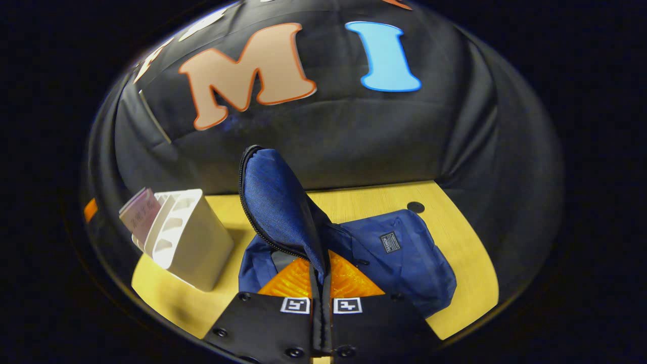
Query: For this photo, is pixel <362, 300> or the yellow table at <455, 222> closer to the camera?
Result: pixel <362, 300>
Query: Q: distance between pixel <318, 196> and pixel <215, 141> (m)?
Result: 0.371 metres
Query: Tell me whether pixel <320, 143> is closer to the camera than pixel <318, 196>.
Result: yes
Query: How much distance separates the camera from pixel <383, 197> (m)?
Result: 0.432 metres
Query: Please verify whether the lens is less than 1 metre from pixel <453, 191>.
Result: yes
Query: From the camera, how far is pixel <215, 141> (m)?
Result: 0.379 metres
